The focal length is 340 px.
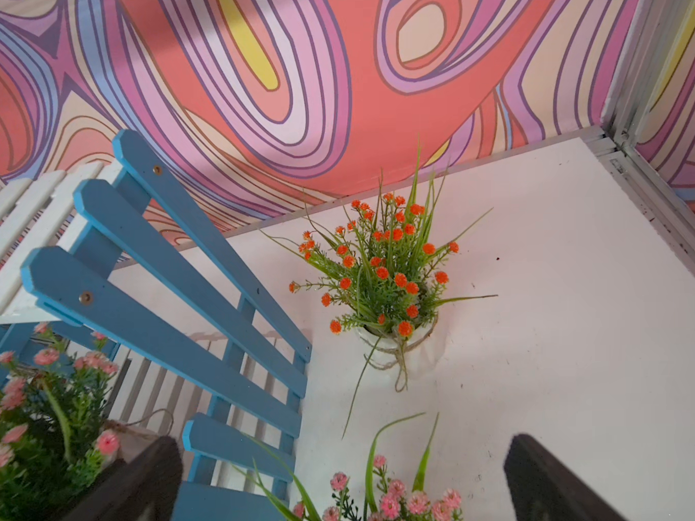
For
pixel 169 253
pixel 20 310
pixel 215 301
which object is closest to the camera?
pixel 20 310

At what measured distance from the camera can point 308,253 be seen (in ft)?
1.007

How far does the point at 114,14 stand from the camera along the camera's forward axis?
380 mm

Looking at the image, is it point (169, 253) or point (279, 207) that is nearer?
point (169, 253)

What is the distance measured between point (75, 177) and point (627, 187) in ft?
1.911

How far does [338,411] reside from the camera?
14.69 inches

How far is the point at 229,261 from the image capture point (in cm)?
27.3

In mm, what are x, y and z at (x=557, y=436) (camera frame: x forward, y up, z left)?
(308, -147, -187)

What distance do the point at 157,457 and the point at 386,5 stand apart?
0.450 meters

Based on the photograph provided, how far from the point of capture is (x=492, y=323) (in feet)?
1.244

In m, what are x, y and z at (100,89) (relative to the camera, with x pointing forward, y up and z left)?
(0.437, 0.205, 0.317)

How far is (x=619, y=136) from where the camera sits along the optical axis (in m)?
0.493

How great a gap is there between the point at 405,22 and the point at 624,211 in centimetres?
33.4

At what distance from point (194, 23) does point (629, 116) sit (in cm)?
57.8

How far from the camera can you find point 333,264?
0.315m

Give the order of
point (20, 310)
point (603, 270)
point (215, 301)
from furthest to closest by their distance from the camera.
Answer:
point (603, 270) → point (215, 301) → point (20, 310)

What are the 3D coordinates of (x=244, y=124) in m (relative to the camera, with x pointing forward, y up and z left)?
(0.485, 0.180, 0.146)

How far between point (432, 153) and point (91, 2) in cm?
45.5

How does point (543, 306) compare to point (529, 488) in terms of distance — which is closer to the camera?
point (529, 488)

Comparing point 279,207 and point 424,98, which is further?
point 279,207

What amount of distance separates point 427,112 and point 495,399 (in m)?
0.357

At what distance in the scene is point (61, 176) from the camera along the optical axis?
0.229 m

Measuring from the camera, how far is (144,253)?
0.196 meters
